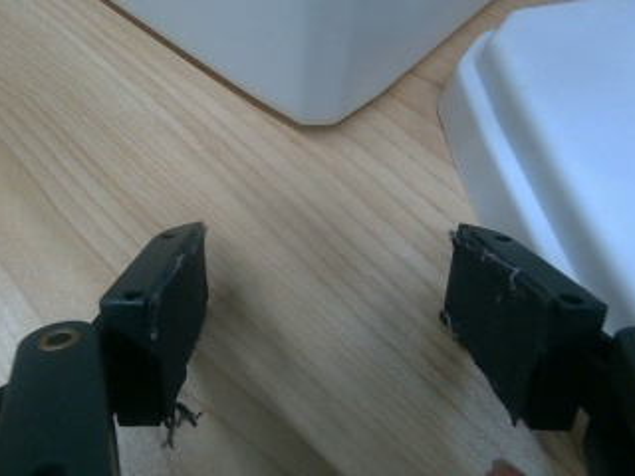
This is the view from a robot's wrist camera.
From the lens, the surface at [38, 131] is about 13.0 cm away.
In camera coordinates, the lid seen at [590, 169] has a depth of 9.9 cm.
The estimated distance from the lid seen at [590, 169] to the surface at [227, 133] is 9.7 cm.
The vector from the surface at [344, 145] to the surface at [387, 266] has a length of 4.2 cm.
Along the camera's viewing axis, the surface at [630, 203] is 9.5 cm out.
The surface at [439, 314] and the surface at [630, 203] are 4.6 cm apart.
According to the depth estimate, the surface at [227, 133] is 13.4 cm from the camera.
